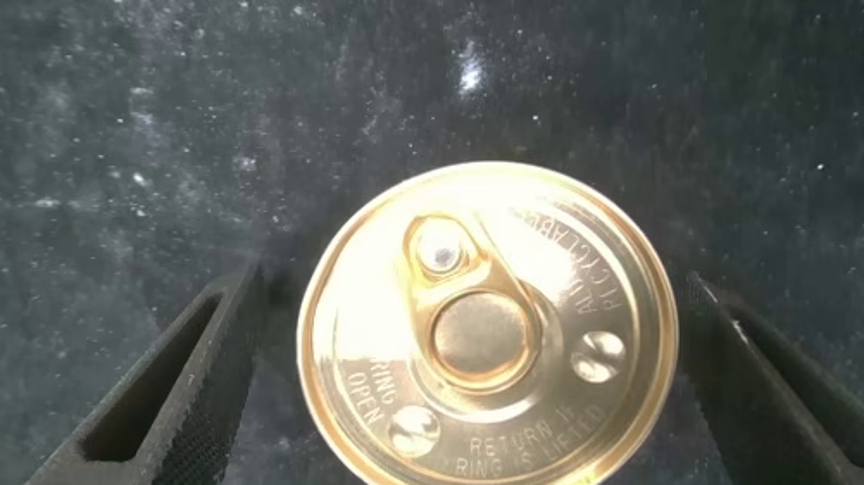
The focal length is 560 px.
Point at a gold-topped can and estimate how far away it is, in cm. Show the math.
Pixel: (487, 328)
Edges: (299, 340), (676, 340)
Size in the image = 676 − 299 = 377 px
Real size ≈ 6.5 cm
Depth = focal length × real size / size in the image = 560 × 6.5 / 377 = 9.7 cm
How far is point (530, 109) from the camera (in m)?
0.117
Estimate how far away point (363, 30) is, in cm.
11.3
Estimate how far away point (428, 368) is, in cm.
9.7
